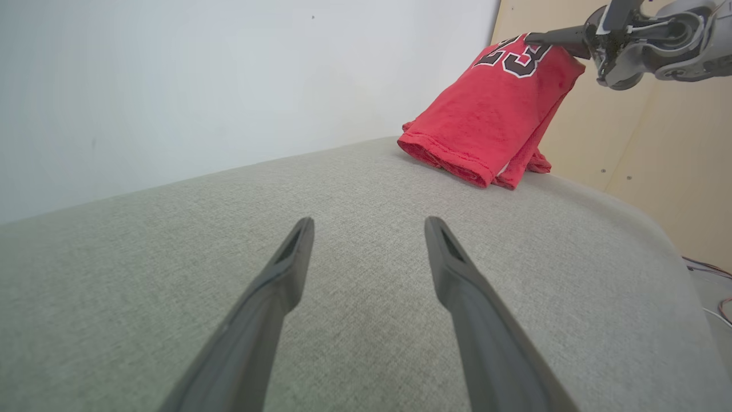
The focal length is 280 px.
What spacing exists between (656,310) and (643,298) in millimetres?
10

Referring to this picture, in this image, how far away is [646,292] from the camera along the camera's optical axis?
17.7cm

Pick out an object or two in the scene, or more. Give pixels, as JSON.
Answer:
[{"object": "wood panel", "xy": [657, 143]}]

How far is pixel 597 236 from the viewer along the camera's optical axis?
9.72 inches

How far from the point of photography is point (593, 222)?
276 millimetres

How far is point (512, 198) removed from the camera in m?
0.308

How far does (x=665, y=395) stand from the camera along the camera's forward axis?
4.32 inches

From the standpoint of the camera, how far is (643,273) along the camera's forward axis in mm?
197

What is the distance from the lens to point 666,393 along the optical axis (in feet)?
0.362

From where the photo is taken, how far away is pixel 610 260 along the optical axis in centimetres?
21.0

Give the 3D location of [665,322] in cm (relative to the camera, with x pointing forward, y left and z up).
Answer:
(15.1, -17.3, -7.1)

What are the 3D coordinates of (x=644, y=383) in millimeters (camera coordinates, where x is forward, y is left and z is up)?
(115, -123, -82)
